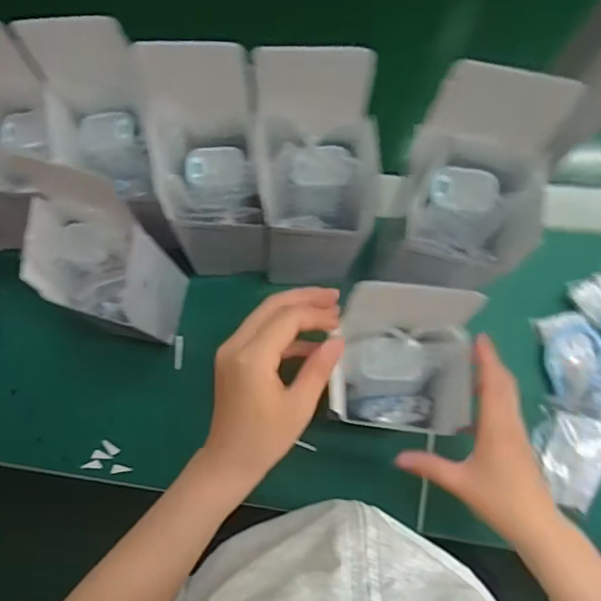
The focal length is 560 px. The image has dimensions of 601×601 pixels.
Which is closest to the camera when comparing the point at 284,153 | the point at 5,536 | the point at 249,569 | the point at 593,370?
the point at 249,569

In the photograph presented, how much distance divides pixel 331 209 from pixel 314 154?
5.6 cm

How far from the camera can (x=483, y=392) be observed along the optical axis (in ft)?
1.384

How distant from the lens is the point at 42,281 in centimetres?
38.8

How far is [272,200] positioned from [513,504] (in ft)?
0.891

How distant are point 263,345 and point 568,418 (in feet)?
1.124

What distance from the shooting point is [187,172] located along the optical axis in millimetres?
425

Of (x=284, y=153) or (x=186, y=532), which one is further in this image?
(x=284, y=153)

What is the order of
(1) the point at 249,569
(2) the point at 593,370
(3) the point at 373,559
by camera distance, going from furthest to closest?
(2) the point at 593,370 > (1) the point at 249,569 > (3) the point at 373,559

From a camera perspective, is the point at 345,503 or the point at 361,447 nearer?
the point at 345,503

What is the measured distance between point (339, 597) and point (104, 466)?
1.121 ft

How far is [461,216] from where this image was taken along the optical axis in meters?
0.410

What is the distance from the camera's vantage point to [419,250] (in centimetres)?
43.6

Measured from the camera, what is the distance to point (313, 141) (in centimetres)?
41.5

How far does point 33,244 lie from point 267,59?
198 millimetres

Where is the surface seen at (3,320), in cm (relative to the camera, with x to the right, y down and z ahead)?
(-32.5, 2.0, 56.7)

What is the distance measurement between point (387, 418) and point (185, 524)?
0.578 feet

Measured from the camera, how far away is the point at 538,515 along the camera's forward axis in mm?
400

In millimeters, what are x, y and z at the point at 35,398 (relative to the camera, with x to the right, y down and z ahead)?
(-287, 105, 557)

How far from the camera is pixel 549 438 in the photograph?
1.763 feet

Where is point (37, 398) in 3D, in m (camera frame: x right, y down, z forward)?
(-0.284, 0.104, 0.557)

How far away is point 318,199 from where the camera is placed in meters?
0.458

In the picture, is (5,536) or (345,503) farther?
(5,536)
